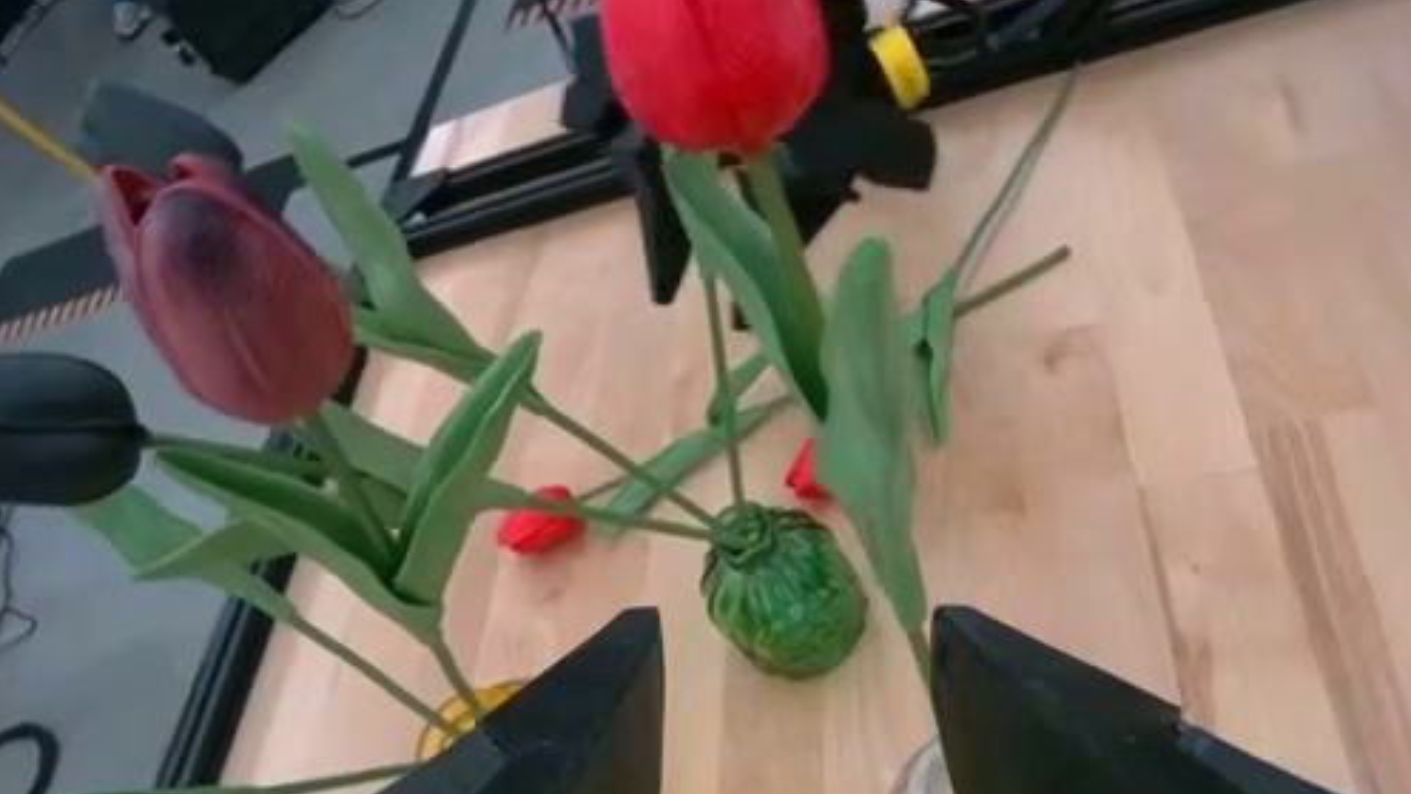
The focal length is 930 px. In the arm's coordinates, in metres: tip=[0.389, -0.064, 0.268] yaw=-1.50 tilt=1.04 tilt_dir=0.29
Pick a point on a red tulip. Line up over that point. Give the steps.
Red tulip: at (715, 52)
Spot straight below the gripper: below the picture
Error right in the picture ≈ 0.001 m
Error up in the picture ≈ 0.091 m
Picture right, in the arm's axes = (cos(yaw), sin(yaw)) = (cos(-1.50), sin(-1.50)) = (0.071, -0.997)
Picture up, in the arm's axes = (-sin(yaw), cos(yaw)) = (0.997, 0.071)
Move = error right * picture right + error up * picture up = 0.001 * (0.071, -0.997) + 0.091 * (0.997, 0.071) = (0.091, 0.005) m
New position = tip + move = (0.389, -0.064) + (0.091, 0.005) = (0.480, -0.059) m
Distance to move = sqrt(0.091^2 + 0.005^2) = 0.091 m
Lined up already (within 0.02 m)? 0.091 >= 0.02, so no
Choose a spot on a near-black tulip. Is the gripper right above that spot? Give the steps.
Near-black tulip: at (9, 428)
Spot straight below the gripper: below the picture
Error right in the picture ≈ -0.156 m
Error up in the picture ≈ 0.073 m
Picture right, in the arm's axes = (cos(yaw), sin(yaw)) = (cos(-1.50), sin(-1.50)) = (0.071, -0.997)
Picture up, in the arm's axes = (-sin(yaw), cos(yaw)) = (0.997, 0.071)
Move = error right * picture right + error up * picture up = -0.156 * (0.071, -0.997) + 0.073 * (0.997, 0.071) = (0.062, 0.161) m
New position = tip + move = (0.389, -0.064) + (0.062, 0.161) = (0.451, 0.097) m
Distance to move = sqrt(0.062^2 + 0.161^2) = 0.173 m
Lined up (within 0.02 m)? 0.173 >= 0.02, so no
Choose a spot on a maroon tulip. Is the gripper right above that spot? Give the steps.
Maroon tulip: at (229, 283)
Spot straight below the gripper: below the picture
Error right in the picture ≈ -0.081 m
Error up in the picture ≈ 0.067 m
Picture right, in the arm's axes = (cos(yaw), sin(yaw)) = (cos(-1.50), sin(-1.50)) = (0.071, -0.997)
Picture up, in the arm's axes = (-sin(yaw), cos(yaw)) = (0.997, 0.071)
Move = error right * picture right + error up * picture up = -0.081 * (0.071, -0.997) + 0.067 * (0.997, 0.071) = (0.061, 0.086) m
New position = tip + move = (0.389, -0.064) + (0.061, 0.086) = (0.450, 0.022) m
Distance to move = sqrt(0.061^2 + 0.086^2) = 0.105 m
Lined up (within 0.02 m)? 0.105 >= 0.02, so no
